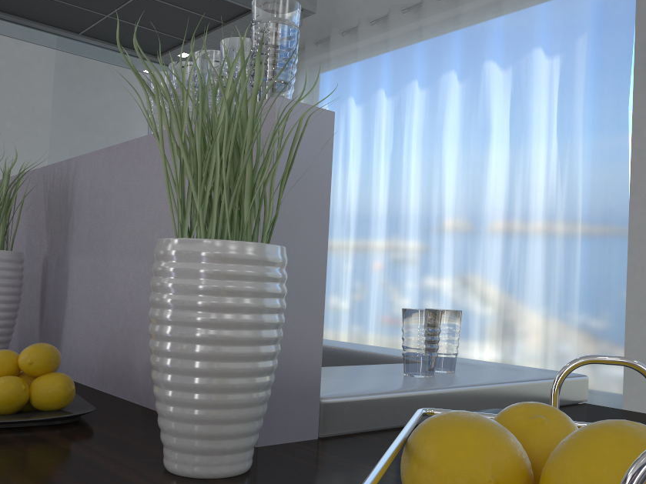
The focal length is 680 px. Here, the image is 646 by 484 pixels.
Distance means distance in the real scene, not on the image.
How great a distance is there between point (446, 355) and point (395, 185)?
3596 mm

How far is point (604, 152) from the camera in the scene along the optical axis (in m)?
3.63

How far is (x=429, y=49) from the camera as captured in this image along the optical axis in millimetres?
4639

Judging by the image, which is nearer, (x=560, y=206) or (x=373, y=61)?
(x=560, y=206)

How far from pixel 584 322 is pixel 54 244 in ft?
9.83

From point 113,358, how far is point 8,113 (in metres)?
3.19

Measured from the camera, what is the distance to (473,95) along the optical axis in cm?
435

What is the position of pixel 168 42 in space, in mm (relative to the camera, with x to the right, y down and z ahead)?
(-639, -823, 2851)

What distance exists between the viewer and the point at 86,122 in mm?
5066

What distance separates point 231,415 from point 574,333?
339 centimetres

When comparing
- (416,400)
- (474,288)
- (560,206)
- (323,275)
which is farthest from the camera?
(474,288)

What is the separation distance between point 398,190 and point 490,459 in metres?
4.60

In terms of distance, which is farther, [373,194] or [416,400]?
[373,194]

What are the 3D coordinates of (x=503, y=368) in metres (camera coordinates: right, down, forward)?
(0.38, 0.27, 1.42)

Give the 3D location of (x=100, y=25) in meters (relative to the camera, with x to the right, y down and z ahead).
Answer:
(-0.87, -0.85, 2.71)

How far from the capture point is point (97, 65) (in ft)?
16.8

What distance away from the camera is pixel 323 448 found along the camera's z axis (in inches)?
33.9

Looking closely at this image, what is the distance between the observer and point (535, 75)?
4.06 metres

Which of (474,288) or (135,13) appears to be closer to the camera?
(135,13)

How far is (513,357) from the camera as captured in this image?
3986 mm

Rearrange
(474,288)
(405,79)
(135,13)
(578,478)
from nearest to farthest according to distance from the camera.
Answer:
(578,478), (135,13), (474,288), (405,79)

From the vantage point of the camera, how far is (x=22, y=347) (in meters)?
1.57

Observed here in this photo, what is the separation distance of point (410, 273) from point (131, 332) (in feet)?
11.8
